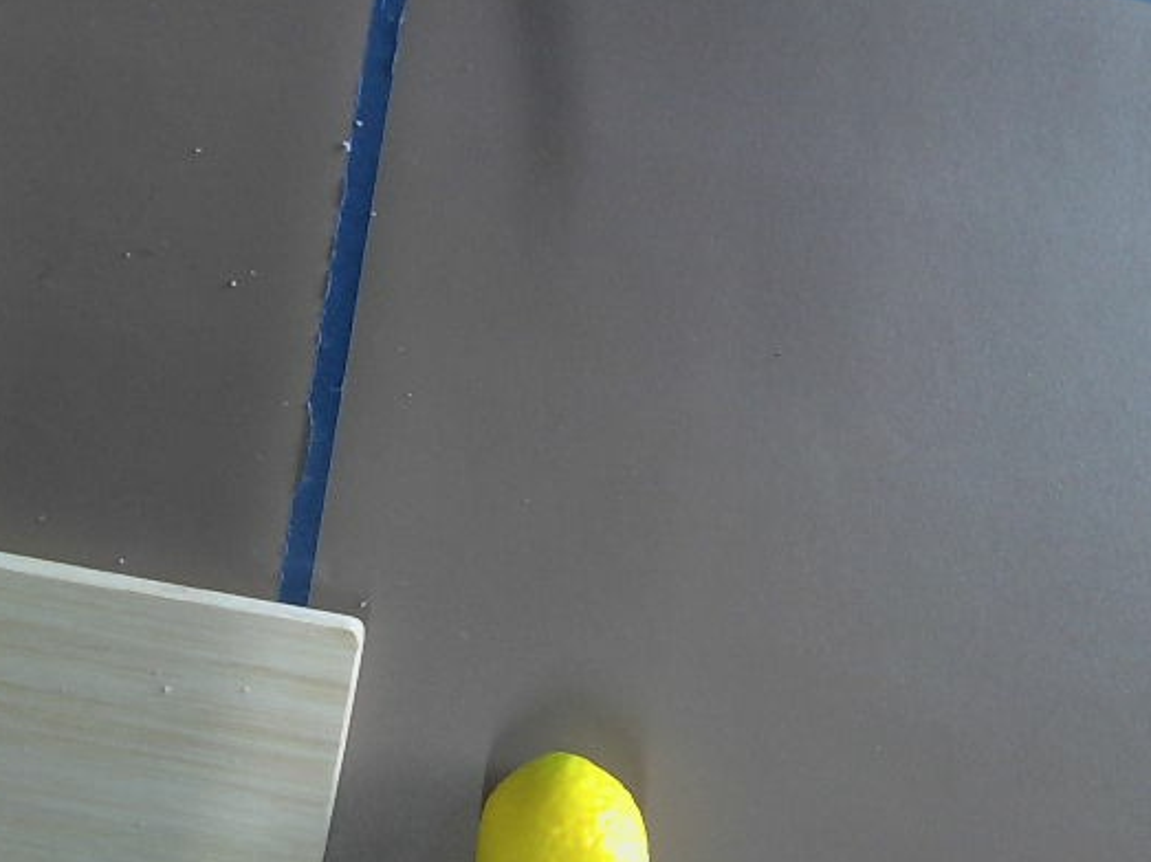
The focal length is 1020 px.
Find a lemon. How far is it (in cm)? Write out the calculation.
Position in the image: (560, 860)
Endpoints: (478, 845), (645, 845)
Size in pixels = 645 - 478 = 167 px
Real size ~ 5.0 cm
Distance from the camera = focal length * real size / size in pixels = 1020 * 5.0 / 167 = 30.5 cm
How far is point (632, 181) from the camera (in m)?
0.327
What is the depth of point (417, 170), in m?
0.325
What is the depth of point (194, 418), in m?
0.325
